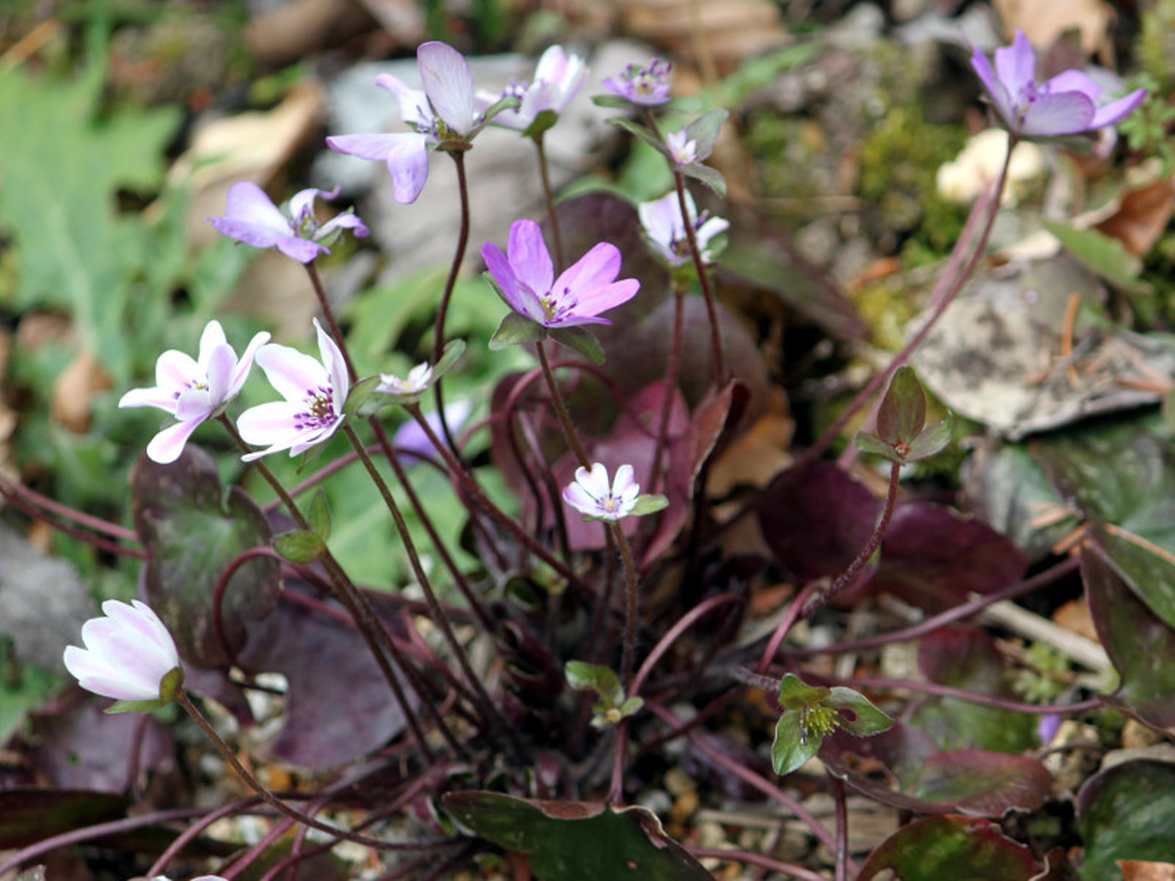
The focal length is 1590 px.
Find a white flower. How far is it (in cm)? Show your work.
Location: (193, 388)
Edge pixels: (147, 454), (262, 332)
Apparent size = sqrt((262 - 147)^2 + (454 - 332)^2) = 168 px
True size: about 2.5 cm
Depth = focal length * true size / apparent size = 1590 * 2.5 / 168 = 23.7 cm
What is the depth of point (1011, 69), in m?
0.27
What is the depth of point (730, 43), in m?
0.44
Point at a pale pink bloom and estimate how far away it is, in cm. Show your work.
Location: (422, 118)
Edge pixels: (388, 171), (463, 56)
Apparent size = sqrt((463 - 388)^2 + (171 - 56)^2) = 137 px
True size: about 2.1 cm
Depth = focal length * true size / apparent size = 1590 * 2.1 / 137 = 24.4 cm
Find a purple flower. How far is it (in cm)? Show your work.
Location: (1046, 97)
Edge pixels: (971, 65), (1122, 119)
Apparent size = sqrt((1122 - 971)^2 + (119 - 65)^2) = 160 px
True size: about 2.7 cm
Depth = focal length * true size / apparent size = 1590 * 2.7 / 160 = 26.8 cm
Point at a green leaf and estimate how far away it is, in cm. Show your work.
Location: (1102, 256)
Edge pixels: (1046, 220), (1150, 288)
Apparent size = sqrt((1150 - 1046)^2 + (288 - 220)^2) = 124 px
True size: about 2.5 cm
Depth = focal length * true size / apparent size = 1590 * 2.5 / 124 = 32.1 cm
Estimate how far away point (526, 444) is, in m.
0.31
